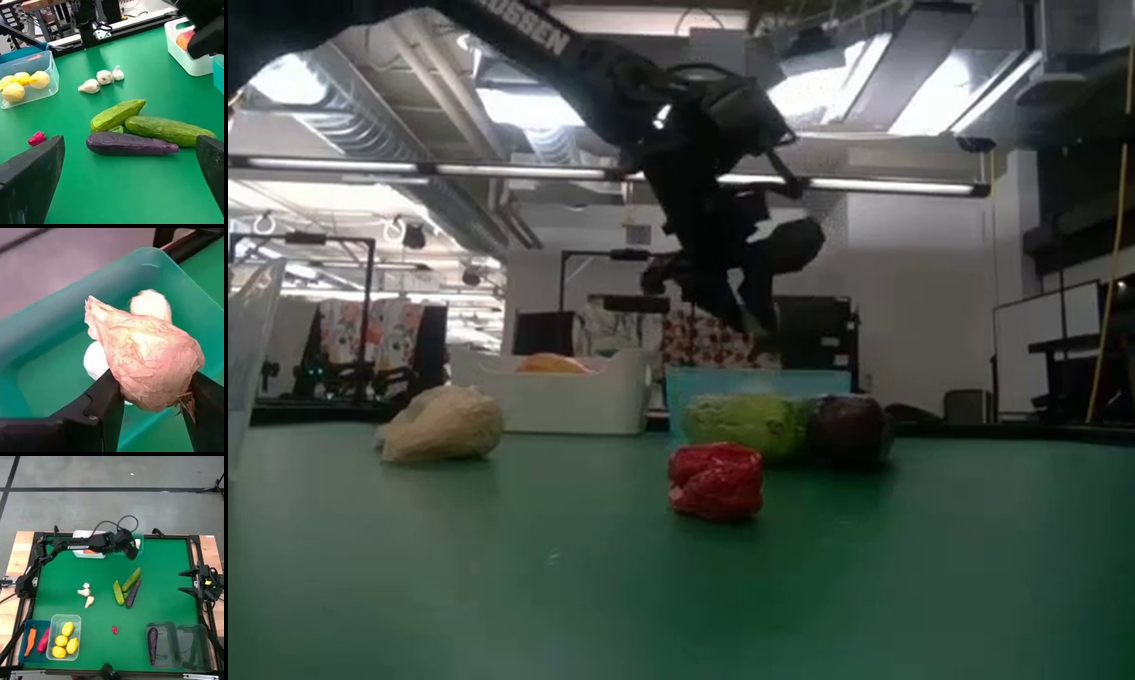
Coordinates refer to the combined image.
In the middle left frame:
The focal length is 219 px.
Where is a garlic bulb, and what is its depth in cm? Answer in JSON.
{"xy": [147, 361], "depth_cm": 8.4}
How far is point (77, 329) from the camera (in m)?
0.226
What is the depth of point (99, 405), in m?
0.066
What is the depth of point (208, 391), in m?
0.078
